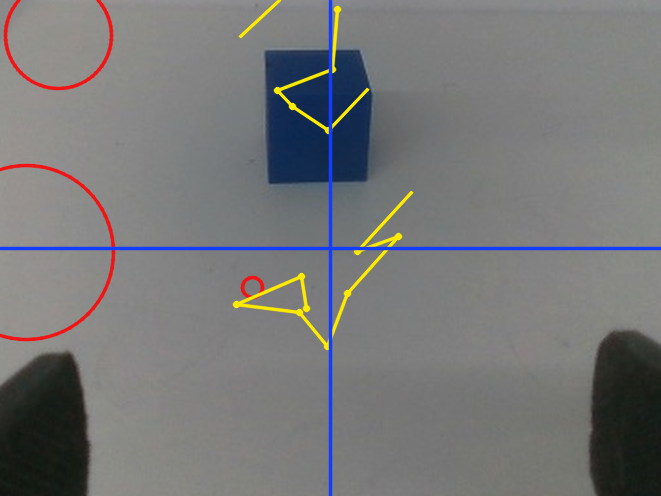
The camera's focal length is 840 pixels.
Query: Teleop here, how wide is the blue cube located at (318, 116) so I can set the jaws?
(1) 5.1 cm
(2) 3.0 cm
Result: (1)
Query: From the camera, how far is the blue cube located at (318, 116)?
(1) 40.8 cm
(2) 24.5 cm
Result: (1)
